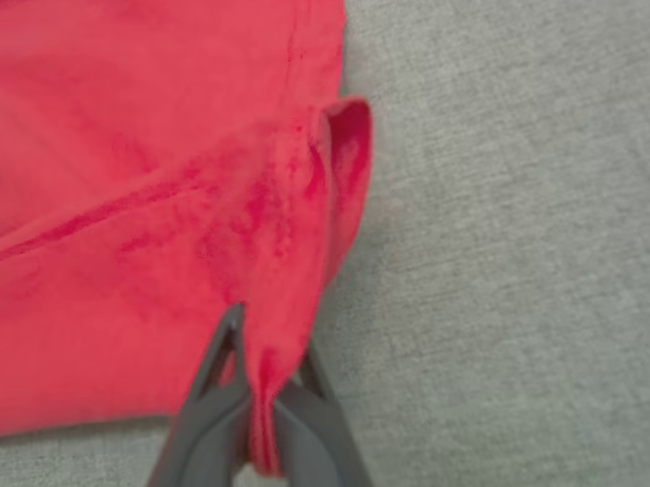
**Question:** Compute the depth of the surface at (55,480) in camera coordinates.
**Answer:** 0.131 metres

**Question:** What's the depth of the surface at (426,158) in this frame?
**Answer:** 0.149 metres

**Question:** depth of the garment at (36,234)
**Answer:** 0.146 metres

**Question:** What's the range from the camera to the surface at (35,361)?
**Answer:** 0.142 metres

